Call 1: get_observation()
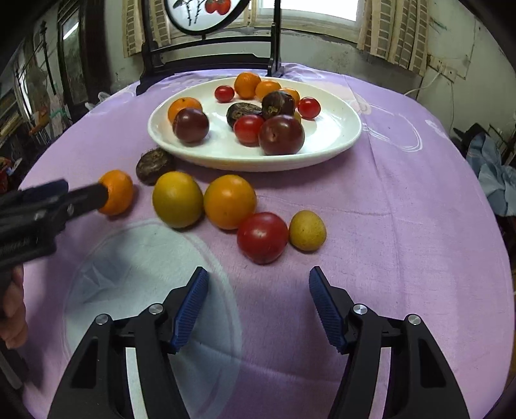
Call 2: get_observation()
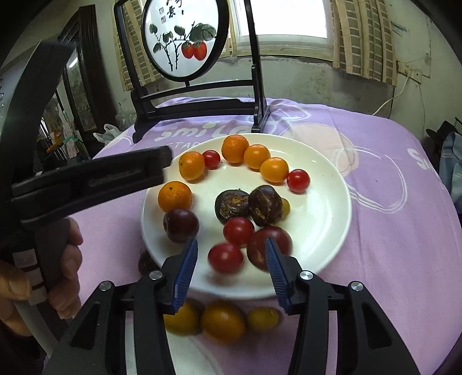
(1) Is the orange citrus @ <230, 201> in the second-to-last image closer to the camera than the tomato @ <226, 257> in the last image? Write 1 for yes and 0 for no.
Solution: 1
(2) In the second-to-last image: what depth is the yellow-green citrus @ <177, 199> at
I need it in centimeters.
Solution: 12.3 cm
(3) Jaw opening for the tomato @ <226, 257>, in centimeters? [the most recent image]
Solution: 3.2 cm
